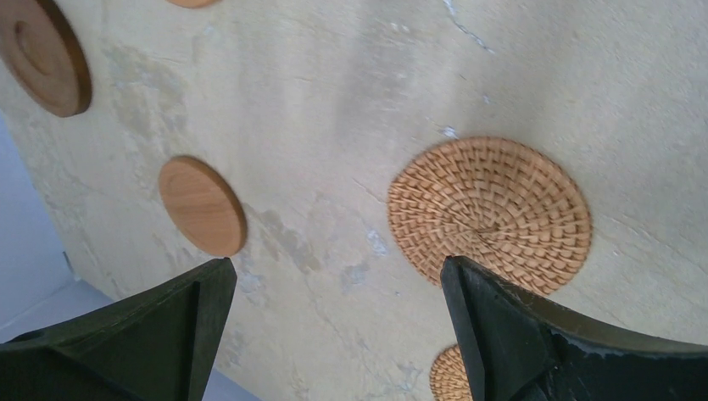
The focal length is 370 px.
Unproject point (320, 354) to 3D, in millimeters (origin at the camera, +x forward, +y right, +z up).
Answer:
(327, -30, -139)

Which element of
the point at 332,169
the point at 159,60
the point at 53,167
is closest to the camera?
the point at 332,169

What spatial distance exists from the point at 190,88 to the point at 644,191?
0.256 m

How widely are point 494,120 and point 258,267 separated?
223mm

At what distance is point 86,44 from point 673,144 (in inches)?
14.13

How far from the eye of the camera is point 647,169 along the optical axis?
141 mm

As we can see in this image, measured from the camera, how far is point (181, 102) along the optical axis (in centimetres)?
25.3

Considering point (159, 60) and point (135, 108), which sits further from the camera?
point (135, 108)

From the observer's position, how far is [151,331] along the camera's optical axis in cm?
8.9

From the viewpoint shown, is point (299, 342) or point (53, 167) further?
point (53, 167)

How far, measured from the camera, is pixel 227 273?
0.458 ft

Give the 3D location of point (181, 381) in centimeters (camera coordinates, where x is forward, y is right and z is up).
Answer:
(10.3, -4.9, -5.2)

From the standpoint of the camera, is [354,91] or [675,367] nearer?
[675,367]

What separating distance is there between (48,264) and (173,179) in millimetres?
426

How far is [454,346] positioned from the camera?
9.46 inches

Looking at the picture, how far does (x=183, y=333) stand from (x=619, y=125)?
170mm

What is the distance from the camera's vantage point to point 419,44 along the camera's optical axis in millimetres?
160

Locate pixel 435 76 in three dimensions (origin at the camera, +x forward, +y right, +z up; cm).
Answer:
(16.3, 3.7, 5.6)

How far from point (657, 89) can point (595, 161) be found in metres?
0.032

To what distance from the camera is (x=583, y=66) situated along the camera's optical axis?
0.136 m

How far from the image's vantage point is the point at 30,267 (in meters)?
0.529

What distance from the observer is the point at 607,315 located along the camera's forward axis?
179mm

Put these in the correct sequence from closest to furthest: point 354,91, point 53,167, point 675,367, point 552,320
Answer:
point 675,367 → point 552,320 → point 354,91 → point 53,167
